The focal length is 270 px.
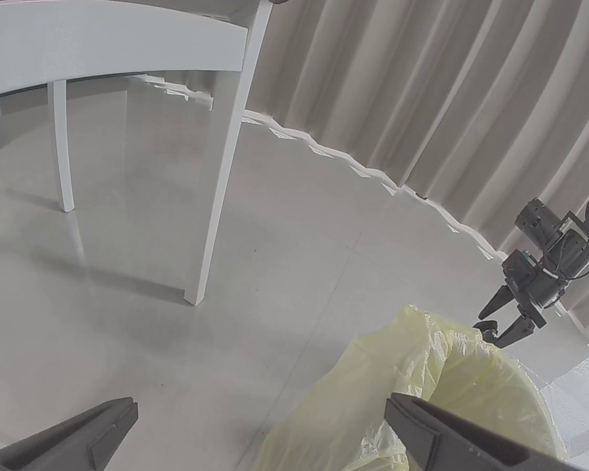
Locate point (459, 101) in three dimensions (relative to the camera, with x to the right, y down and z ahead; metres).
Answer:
(0.734, -0.597, 1.077)

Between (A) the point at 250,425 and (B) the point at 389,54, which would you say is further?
(B) the point at 389,54

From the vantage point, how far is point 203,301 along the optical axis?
17.49 inches

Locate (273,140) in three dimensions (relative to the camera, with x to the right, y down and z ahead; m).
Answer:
(-0.091, -0.437, 1.235)

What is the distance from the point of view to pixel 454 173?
4.065 ft

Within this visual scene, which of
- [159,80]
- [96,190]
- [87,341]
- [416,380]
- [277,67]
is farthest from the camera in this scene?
[159,80]

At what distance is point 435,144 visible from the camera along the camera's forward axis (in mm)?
1199

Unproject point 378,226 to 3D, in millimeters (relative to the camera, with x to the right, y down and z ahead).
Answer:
(281, -32, 916)

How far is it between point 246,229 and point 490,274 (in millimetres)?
1030

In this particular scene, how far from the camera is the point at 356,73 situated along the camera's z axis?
3.786 feet

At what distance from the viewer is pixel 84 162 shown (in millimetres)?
637

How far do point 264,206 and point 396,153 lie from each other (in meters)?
0.83

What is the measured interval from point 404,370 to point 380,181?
1.24 m

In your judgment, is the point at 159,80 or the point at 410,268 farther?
the point at 159,80

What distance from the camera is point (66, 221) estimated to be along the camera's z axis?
1.492 feet

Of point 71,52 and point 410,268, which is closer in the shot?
point 71,52

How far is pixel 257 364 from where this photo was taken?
0.39 metres

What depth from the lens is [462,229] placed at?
126.7 centimetres

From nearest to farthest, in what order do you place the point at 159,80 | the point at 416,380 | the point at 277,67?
1. the point at 416,380
2. the point at 277,67
3. the point at 159,80

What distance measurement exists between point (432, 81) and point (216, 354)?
1.32 m

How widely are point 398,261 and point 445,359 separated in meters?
0.59

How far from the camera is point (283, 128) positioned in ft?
4.59

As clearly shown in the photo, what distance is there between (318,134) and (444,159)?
2.005ft
